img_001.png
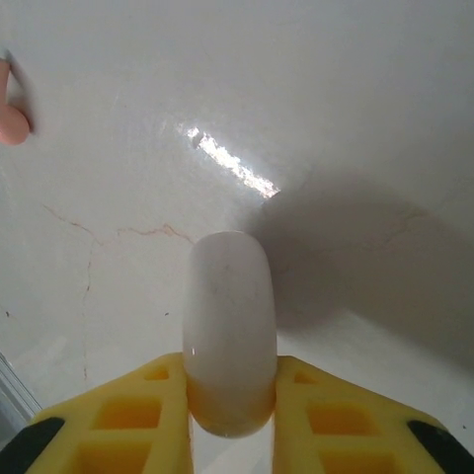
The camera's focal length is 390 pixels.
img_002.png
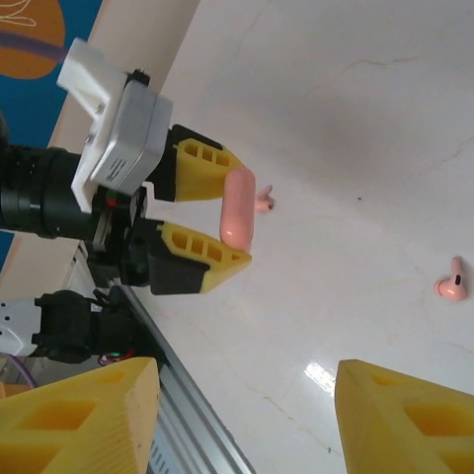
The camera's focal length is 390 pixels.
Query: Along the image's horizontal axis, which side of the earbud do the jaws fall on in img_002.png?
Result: Left
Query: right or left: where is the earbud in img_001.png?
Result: Left
